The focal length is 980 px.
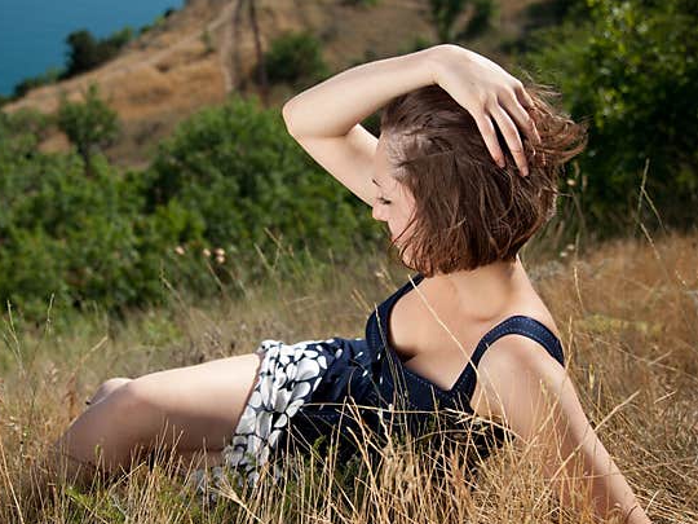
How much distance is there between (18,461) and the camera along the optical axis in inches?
89.0

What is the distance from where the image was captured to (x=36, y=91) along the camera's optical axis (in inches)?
1494

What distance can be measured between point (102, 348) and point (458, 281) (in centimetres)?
245

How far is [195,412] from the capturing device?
2167 mm

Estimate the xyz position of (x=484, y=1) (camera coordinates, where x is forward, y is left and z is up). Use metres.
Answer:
(39.67, -5.23, 10.15)

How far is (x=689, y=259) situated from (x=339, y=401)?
2.35m

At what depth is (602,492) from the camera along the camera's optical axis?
6.02 ft

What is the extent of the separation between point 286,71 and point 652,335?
33.8 metres

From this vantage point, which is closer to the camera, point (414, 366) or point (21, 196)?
point (414, 366)

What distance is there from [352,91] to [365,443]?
74 centimetres

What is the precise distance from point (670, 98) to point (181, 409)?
505 cm

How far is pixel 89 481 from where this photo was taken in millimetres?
2186

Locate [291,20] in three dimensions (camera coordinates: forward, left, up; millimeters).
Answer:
(39888, 2337, 9680)

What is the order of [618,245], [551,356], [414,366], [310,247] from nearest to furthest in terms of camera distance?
[551,356], [414,366], [618,245], [310,247]

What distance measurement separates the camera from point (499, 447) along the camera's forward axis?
2.02 metres

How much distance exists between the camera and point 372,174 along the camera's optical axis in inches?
83.4

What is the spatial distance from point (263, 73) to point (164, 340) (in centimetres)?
3082

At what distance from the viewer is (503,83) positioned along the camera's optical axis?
5.97 ft

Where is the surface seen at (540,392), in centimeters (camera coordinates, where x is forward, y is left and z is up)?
(177, -34, -23)

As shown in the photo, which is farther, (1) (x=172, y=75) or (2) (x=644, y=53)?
(1) (x=172, y=75)

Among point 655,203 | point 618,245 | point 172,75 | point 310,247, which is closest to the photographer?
point 618,245

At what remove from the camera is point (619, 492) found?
1856 millimetres

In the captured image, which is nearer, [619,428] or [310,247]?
[619,428]
